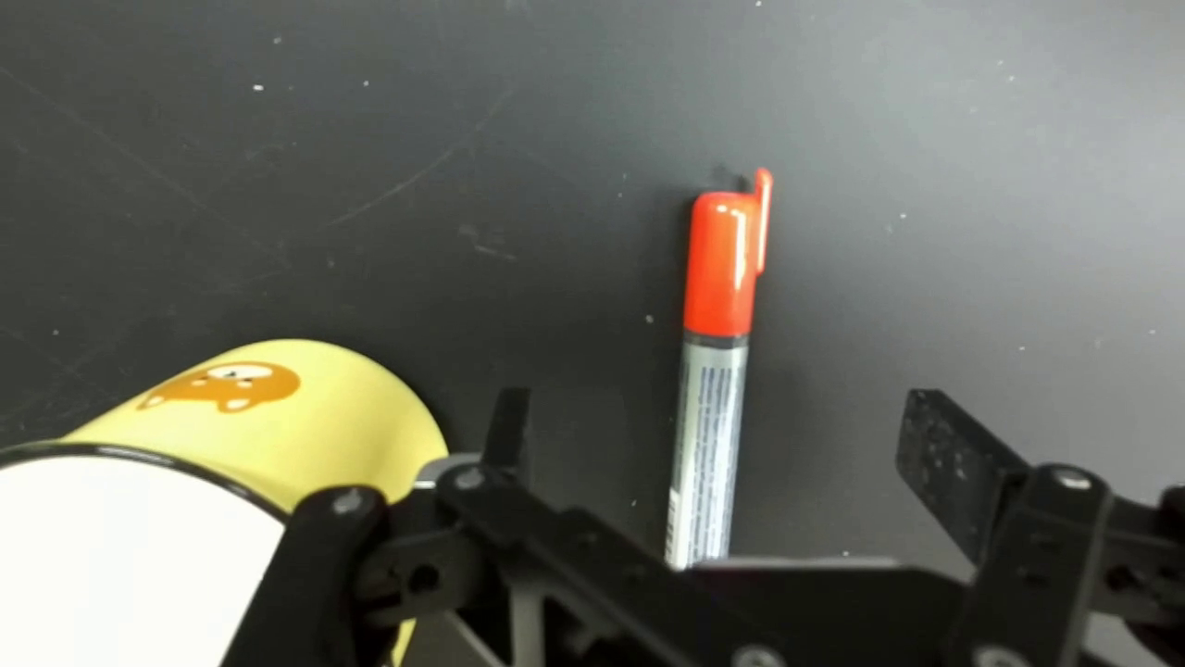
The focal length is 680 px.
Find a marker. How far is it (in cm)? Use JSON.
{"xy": [729, 214], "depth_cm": 17.1}
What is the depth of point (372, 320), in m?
0.20
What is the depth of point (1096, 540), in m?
0.09
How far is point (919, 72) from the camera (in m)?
0.17
